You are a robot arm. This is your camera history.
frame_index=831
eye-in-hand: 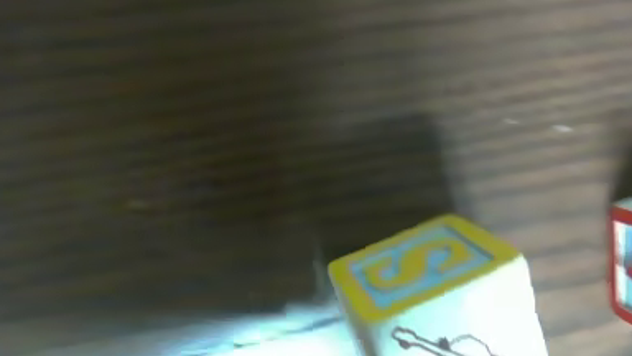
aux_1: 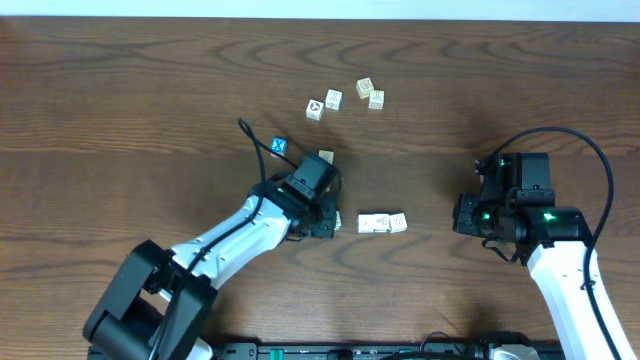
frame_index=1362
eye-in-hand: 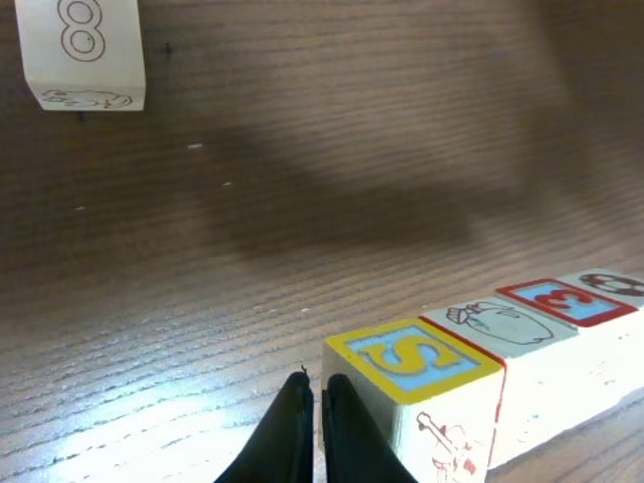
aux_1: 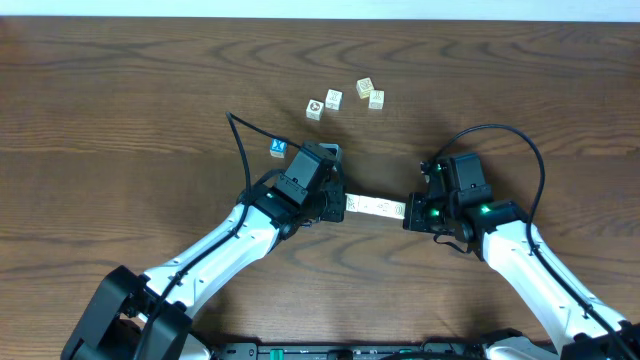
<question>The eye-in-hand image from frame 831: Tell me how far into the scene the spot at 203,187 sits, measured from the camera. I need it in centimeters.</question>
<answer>about 10.5 cm</answer>
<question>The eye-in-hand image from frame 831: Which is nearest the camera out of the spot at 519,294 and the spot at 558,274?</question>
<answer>the spot at 519,294</answer>
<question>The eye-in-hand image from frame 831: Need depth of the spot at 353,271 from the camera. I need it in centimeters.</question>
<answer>about 10.7 cm</answer>
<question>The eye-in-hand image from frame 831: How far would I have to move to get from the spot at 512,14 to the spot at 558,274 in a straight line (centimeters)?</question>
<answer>about 6.2 cm</answer>
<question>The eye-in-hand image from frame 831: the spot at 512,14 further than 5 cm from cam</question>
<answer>yes</answer>
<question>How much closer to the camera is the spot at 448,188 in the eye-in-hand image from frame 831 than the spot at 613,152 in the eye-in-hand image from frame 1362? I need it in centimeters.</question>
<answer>14.6 cm</answer>
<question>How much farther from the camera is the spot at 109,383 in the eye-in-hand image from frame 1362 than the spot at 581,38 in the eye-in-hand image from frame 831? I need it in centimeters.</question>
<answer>3.2 cm</answer>
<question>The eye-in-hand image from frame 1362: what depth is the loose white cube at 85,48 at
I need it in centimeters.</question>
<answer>about 11.8 cm</answer>
